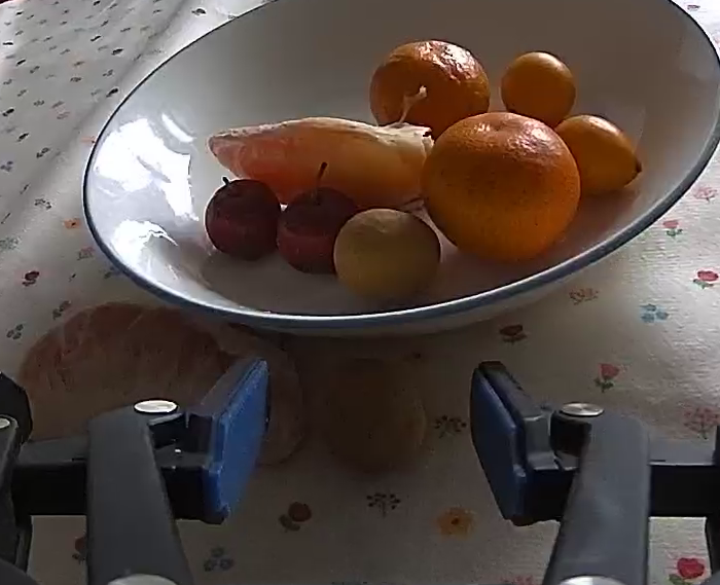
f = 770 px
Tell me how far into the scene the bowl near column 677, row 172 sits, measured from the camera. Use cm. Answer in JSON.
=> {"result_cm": 17.7}
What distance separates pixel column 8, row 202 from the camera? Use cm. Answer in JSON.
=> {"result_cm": 31.2}
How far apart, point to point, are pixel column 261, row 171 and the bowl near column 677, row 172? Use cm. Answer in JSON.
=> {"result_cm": 12.1}
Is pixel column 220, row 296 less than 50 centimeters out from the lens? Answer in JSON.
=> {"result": true}
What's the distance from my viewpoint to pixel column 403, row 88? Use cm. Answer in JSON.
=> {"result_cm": 23.4}
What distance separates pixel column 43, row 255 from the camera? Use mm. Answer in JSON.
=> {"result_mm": 275}
